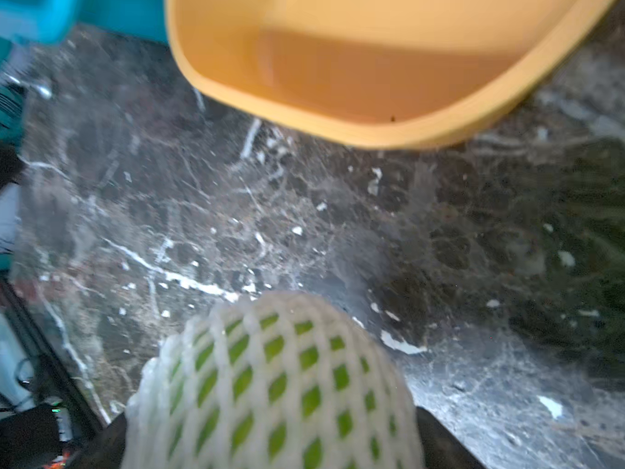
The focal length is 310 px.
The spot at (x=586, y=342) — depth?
5.1 inches.

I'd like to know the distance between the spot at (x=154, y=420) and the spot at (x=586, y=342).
6.0 inches.

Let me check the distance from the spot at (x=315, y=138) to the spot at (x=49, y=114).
15.0 inches.

